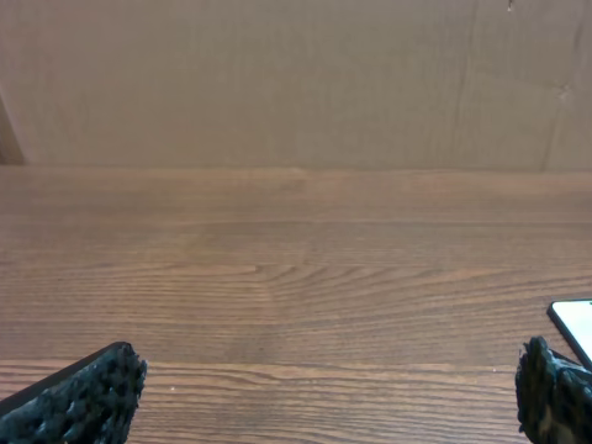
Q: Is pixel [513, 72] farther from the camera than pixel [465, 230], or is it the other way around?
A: Pixel [513, 72].
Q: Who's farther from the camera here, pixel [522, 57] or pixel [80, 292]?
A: Pixel [522, 57].
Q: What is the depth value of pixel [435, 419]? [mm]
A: 253 mm.
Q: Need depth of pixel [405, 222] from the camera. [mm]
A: 470 mm.
